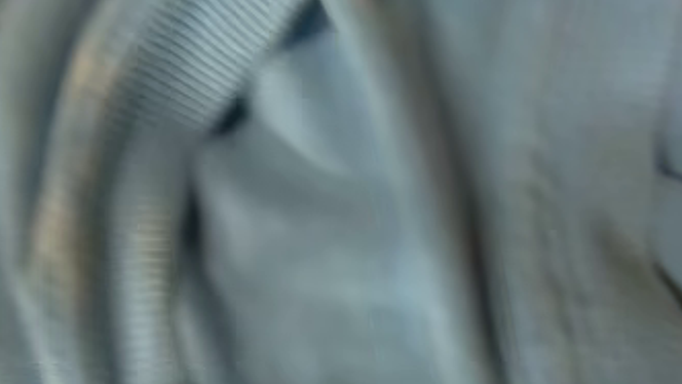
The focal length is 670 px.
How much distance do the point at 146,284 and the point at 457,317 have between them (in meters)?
0.050

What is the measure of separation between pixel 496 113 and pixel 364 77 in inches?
0.77

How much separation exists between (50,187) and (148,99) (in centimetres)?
2.3

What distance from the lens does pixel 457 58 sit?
4.06 inches

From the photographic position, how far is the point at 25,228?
11.1cm

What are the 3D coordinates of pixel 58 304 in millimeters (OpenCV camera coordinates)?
(-47, 19, 105)

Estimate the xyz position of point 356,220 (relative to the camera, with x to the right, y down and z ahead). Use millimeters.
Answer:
(2, 4, 103)

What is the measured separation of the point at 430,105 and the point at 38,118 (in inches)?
2.68

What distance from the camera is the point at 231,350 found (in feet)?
0.356

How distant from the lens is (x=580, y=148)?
3.97 inches

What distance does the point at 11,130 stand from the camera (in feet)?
0.370

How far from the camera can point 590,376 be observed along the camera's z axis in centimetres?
9.2

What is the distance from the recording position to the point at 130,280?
10.8cm

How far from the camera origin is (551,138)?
101 mm

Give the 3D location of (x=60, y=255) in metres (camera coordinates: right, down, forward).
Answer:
(-0.046, 0.011, 0.105)

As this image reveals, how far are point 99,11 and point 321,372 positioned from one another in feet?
0.226

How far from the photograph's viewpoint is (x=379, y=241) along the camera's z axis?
0.101 metres
